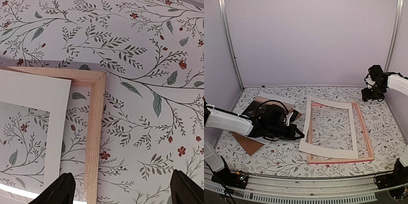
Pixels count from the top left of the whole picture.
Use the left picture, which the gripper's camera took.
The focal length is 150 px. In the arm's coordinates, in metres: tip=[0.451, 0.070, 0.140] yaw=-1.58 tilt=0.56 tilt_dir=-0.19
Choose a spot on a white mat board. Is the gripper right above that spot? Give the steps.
White mat board: at (21, 91)
Spot straight below the gripper: (111, 148)
Offset right in the picture ≈ -0.150 m
Offset up in the picture ≈ 0.090 m
Picture right, in the arm's axes = (cos(yaw), sin(yaw)) = (cos(-1.58), sin(-1.58)) = (-0.009, -1.000)
Picture up, in the arm's axes = (-sin(yaw), cos(yaw)) = (1.000, -0.009)
Move = offset right × picture right + offset up × picture up = -0.150 × (-0.009, -1.000) + 0.090 × (1.000, -0.009) = (0.091, 0.149) m
Target = tip + move = (0.451, 0.070) + (0.091, 0.149) = (0.542, 0.219) m
Distance to move = √(0.091² + 0.149²) = 0.175 m
Lined up (within 0.02 m)? 0.175 ≥ 0.02, so no
